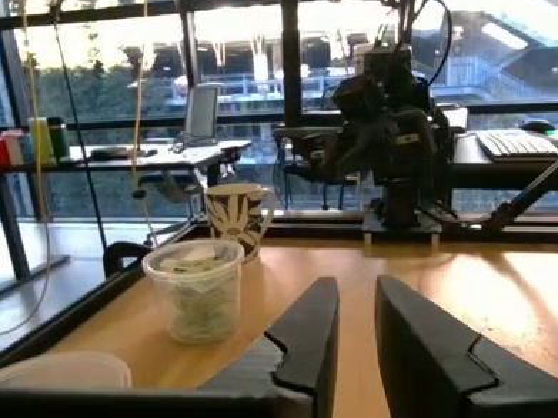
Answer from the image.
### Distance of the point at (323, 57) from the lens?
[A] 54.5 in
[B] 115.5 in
B

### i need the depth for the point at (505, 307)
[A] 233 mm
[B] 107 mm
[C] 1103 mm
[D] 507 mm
D

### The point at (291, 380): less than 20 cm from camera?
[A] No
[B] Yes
B

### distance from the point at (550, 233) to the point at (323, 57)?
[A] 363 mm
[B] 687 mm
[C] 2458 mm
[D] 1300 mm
C

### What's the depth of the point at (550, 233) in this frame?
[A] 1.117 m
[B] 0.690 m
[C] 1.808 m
B

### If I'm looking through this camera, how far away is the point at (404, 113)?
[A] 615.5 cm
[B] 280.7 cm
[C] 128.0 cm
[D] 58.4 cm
D

